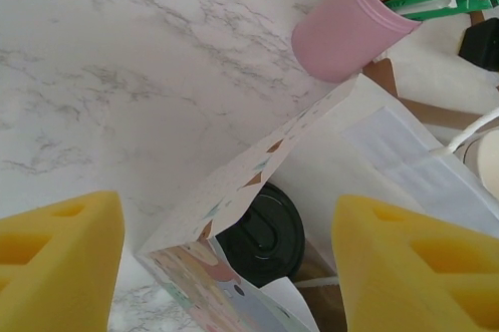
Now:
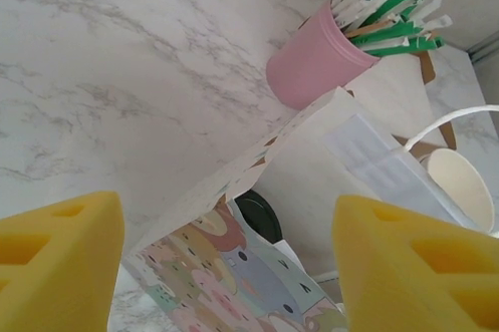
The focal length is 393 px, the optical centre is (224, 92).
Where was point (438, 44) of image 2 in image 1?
[494, 3]
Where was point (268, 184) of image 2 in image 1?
[288, 176]
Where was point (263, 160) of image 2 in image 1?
[259, 178]
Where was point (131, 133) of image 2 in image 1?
[142, 118]
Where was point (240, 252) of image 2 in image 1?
[235, 285]
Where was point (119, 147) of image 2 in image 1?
[130, 134]
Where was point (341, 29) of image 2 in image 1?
out of view
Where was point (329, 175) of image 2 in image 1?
[355, 173]
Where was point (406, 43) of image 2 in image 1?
[453, 4]
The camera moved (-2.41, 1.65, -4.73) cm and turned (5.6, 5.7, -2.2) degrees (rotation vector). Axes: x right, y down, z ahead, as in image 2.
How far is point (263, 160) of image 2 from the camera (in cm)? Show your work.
Same point in image 1: (259, 178)
Lens distortion: small
Corrected for the turn = (259, 178) rotated by (-5.6, -5.7, 2.2) degrees = (216, 219)
Disparity in y = 219 - 160 = 59 px
Pixels from centre = 219 - 92 = 127 px
Depth = (focal length × move down - pixels from centre × move ahead) / disparity = (393 × 1.65 - 127 × (-4.73)) / 59 = (648.45 - (-600.71)) / 59 = 1249.16 / 59 = 21.2 cm
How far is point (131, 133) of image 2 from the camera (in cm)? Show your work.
Same point in image 1: (142, 118)
Lens distortion: small
Corrected for the turn = (142, 118) rotated by (-5.6, -5.7, 2.2) degrees = (97, 154)
Disparity in x = 97 - 131 = -34 px
Pixels from centre = 97 - 224 = -127 px
Depth = (focal length × move right - pixels from centre × move ahead) / disparity = (393 × (-2.41) - (-127) × (-4.73)) / (-34) = (-947.13 - 600.71) / (-34) = -1547.84 / (-34) = 45.5 cm
